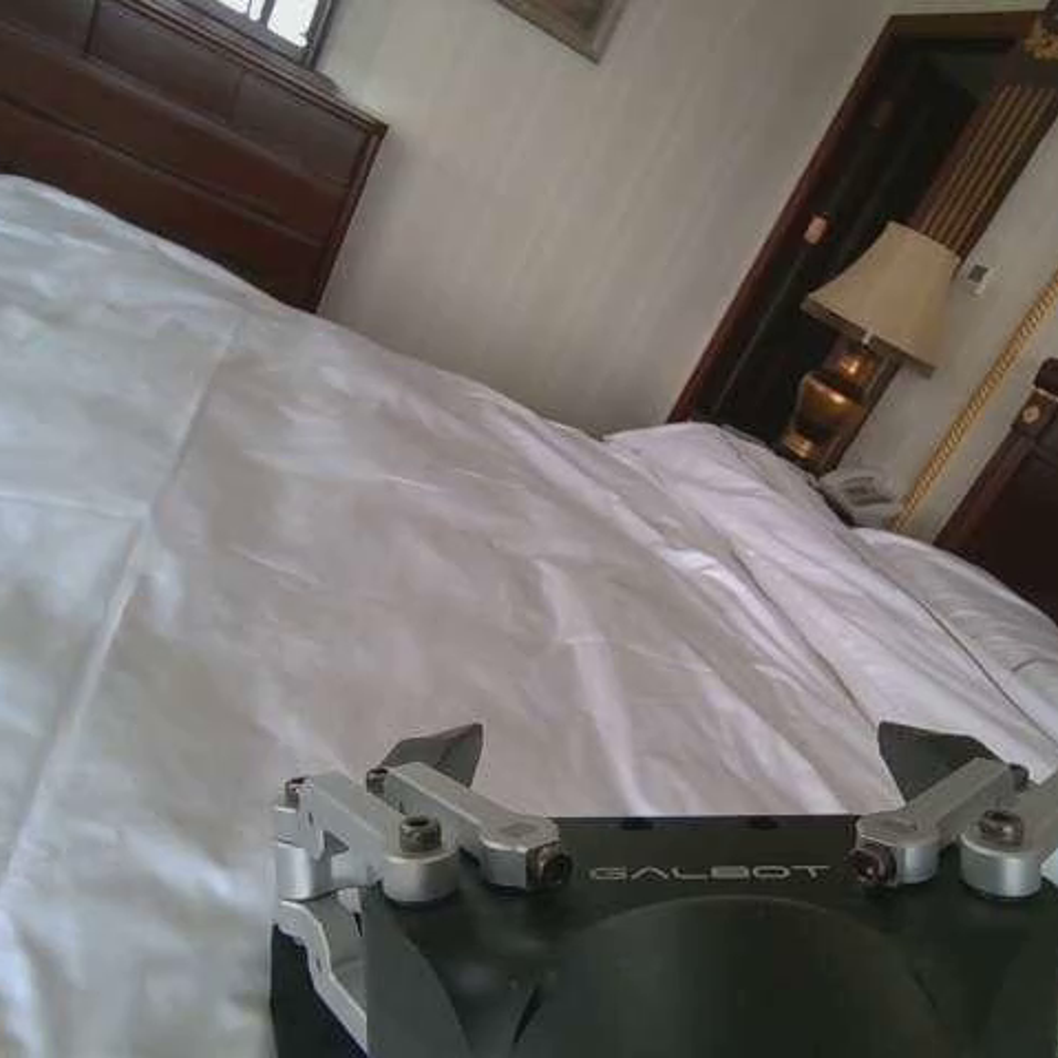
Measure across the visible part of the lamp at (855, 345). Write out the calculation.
Real size ≈ 58.0 cm
Edge pixels: (798, 401), (952, 253)
Apparent size = sqrt((952 - 798)^2 + (401 - 253)^2) = 214 px
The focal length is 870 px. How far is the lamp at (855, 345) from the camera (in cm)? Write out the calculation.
Depth = focal length * real size / apparent size = 870 * 58.0 / 214 = 235.8 cm
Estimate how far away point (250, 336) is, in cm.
114.9
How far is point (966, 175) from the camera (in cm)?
269.9
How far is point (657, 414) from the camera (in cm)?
389.6
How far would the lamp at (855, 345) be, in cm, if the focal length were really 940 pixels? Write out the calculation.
Depth = focal length * real size / apparent size = 940 * 58.0 / 214 = 254.8 cm
